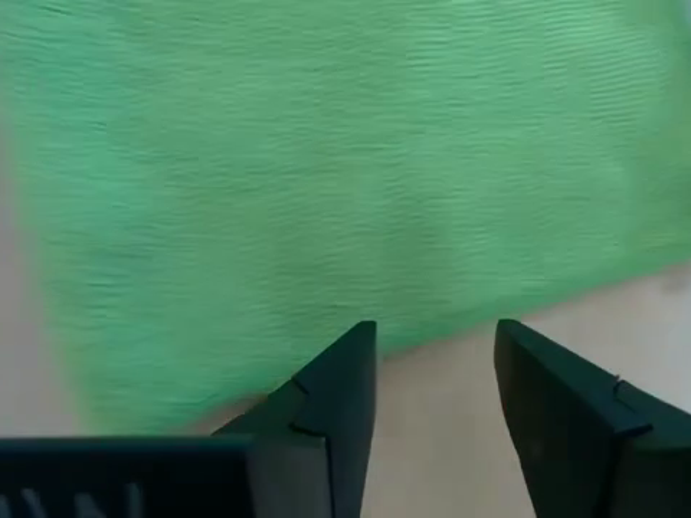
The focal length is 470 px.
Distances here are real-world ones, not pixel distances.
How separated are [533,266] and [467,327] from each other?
27 millimetres

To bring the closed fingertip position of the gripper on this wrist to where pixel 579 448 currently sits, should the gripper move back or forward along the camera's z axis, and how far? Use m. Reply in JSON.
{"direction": "back", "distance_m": 0.046}

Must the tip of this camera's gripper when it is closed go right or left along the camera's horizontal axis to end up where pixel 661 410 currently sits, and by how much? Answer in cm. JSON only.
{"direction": "right", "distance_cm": 2.3}

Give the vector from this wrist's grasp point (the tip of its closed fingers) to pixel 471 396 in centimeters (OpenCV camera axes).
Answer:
(1.5, 1.8, 1.8)

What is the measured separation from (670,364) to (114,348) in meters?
0.156

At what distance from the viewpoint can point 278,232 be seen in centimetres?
12.7

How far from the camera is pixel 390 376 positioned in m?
0.125

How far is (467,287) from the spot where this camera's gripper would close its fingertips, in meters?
0.029

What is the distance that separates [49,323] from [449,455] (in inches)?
4.20

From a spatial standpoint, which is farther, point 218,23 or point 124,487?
point 218,23

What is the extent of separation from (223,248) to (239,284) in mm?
10

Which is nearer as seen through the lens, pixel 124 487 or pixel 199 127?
pixel 124 487

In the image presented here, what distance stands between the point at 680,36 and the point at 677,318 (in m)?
0.097

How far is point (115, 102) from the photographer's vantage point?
0.127 metres

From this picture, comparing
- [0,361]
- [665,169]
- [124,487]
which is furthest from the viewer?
[665,169]

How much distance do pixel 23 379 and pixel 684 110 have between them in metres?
0.207

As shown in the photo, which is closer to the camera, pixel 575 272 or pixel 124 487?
pixel 124 487

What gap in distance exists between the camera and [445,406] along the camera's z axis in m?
0.125

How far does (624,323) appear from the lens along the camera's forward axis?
13.3 centimetres

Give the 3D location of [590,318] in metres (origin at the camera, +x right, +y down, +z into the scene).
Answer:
(0.073, 0.018, 0.132)

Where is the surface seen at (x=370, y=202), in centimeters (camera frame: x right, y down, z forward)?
(0.7, -1.6, 13.1)

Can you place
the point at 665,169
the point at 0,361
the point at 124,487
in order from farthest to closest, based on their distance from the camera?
the point at 665,169
the point at 0,361
the point at 124,487

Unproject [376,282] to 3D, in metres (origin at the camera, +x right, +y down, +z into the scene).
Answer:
(0.009, 0.006, 0.128)

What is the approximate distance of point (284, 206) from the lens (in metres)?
0.128

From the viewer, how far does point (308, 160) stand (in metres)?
0.131

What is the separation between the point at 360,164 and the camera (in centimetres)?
13.2

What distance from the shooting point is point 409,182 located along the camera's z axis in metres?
0.133
